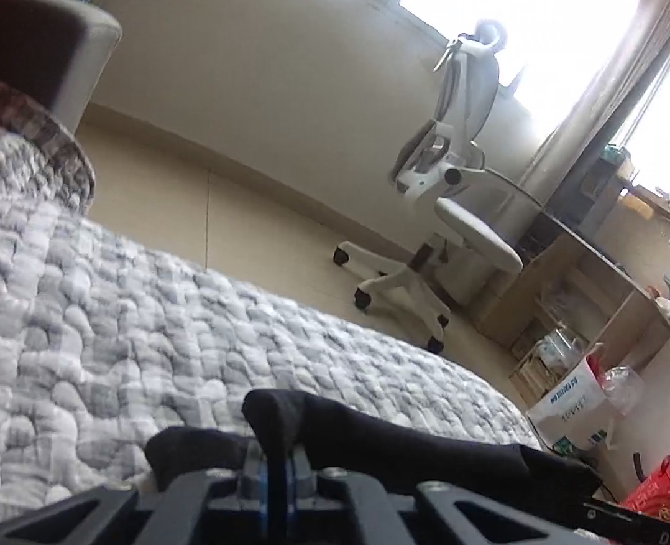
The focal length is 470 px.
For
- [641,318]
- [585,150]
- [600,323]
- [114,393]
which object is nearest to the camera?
[114,393]

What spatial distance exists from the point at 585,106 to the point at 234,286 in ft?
7.666

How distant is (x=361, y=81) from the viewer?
6.582 feet

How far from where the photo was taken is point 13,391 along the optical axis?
141mm

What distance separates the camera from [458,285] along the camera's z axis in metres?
2.363

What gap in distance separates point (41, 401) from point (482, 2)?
2.412 m

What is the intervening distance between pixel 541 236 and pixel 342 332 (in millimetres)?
2181

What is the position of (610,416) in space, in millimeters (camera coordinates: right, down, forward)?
(1108, 509, 1535)

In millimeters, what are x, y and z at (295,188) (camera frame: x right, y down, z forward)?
(-179, -400, 2172)

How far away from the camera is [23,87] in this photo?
386 millimetres

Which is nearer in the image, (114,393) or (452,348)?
(114,393)

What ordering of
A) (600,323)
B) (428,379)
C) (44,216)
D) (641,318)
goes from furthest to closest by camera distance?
(600,323), (641,318), (428,379), (44,216)

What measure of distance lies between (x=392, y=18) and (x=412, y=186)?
960 mm

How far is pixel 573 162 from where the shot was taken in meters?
2.144

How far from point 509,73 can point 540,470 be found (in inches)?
92.26

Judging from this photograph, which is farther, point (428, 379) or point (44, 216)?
point (428, 379)

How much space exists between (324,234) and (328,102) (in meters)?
0.613

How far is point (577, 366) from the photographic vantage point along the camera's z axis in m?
1.714

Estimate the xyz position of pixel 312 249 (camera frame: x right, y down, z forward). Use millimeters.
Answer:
(-90, -92, 1878)

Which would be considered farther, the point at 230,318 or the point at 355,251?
the point at 355,251

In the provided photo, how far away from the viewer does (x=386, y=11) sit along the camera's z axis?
1872mm

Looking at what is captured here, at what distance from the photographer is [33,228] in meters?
0.232

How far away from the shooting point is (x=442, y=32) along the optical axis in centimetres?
196.9
